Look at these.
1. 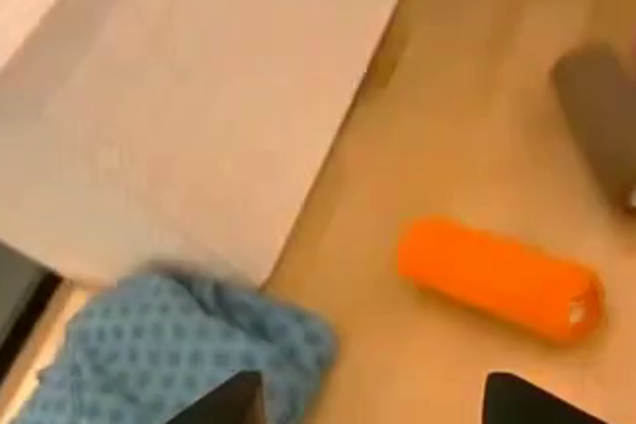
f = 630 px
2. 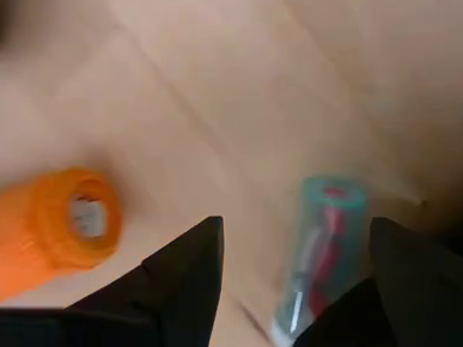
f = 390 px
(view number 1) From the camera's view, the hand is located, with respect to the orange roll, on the left.
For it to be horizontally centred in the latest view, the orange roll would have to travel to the right.
